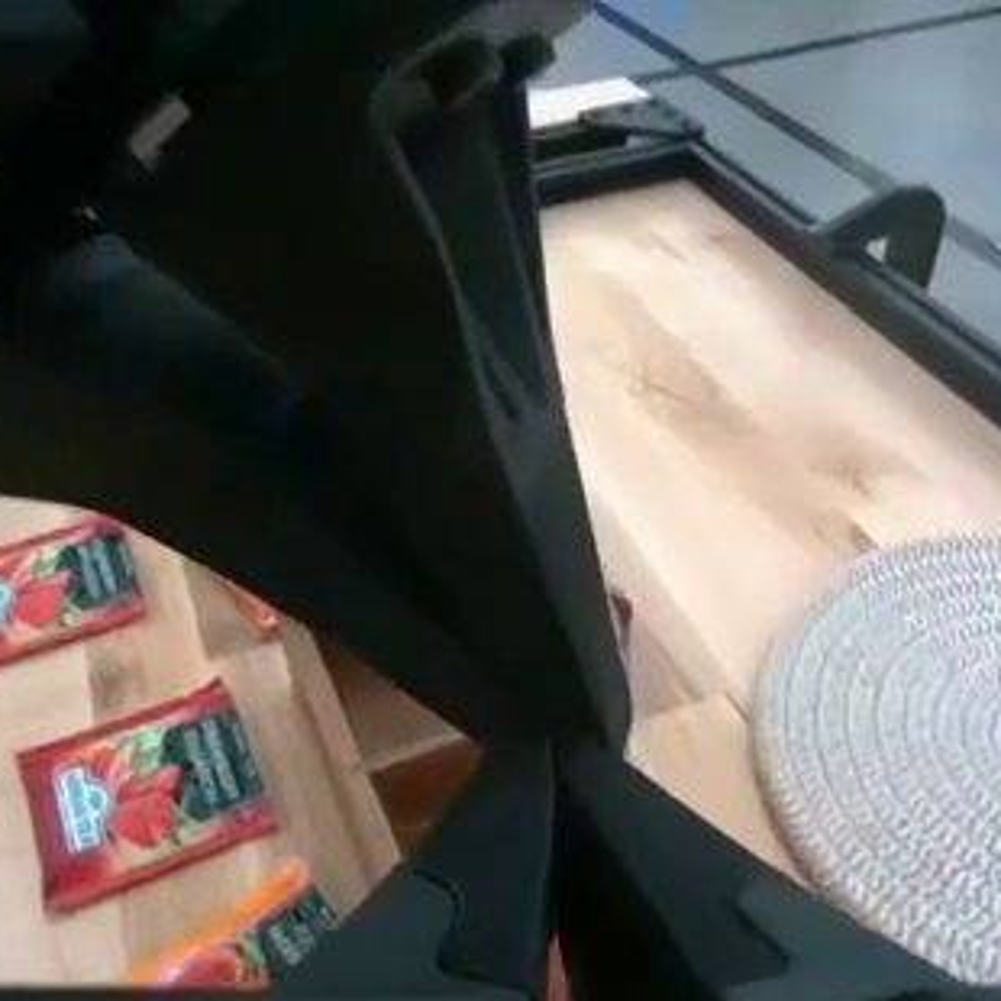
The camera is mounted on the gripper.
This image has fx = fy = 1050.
Input: For a 0.03 m opening, is the red strawberry sachet at pixel column 143, row 789 narrow enough?
Output: No
Input: The red strawberry sachet at pixel column 143, row 789 is how far from the camera, in meters?
Output: Roughly 0.350 m
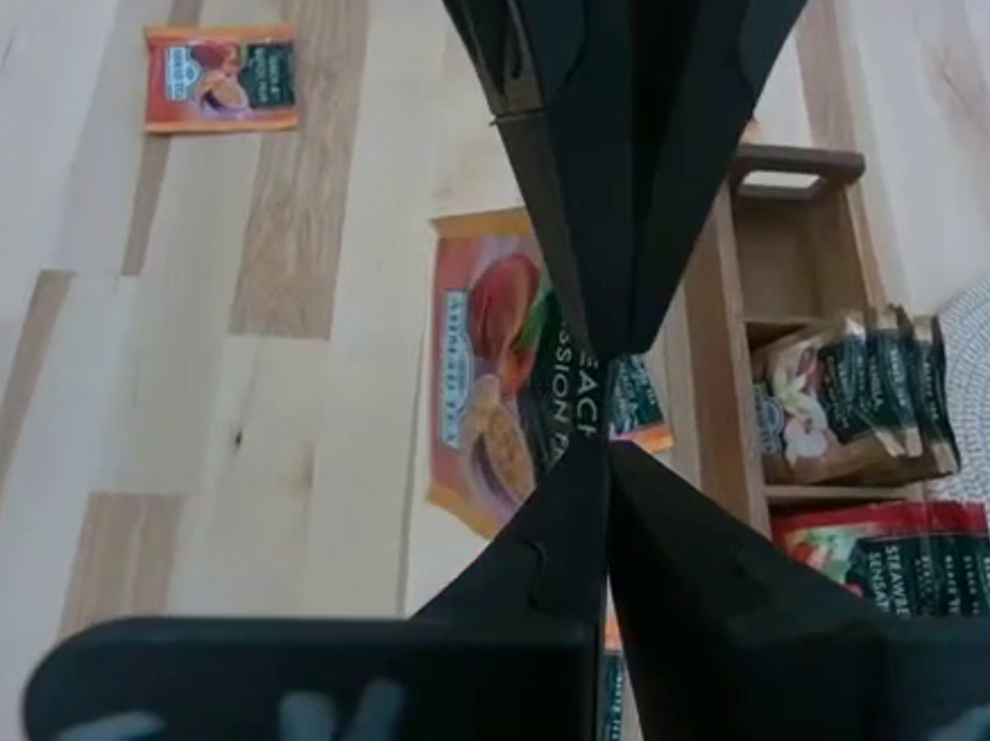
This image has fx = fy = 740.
Input: For a 0.04 m opening, is the orange tea sachet narrow enough?
Output: No
Input: The orange tea sachet is how far from the camera, in meters?
Output: Roughly 0.386 m
